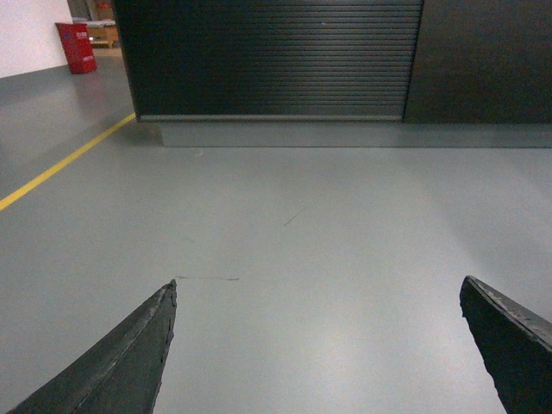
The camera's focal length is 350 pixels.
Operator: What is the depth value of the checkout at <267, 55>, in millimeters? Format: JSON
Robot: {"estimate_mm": 1568}
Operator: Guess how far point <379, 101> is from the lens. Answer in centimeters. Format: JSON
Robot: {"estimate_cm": 163.4}
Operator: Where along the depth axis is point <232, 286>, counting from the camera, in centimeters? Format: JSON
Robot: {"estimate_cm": 98.3}
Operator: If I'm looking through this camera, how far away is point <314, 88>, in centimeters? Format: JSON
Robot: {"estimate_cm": 162.6}
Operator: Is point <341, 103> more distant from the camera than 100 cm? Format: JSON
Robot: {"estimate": true}
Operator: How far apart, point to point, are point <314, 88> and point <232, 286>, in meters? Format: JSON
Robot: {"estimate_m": 1.065}
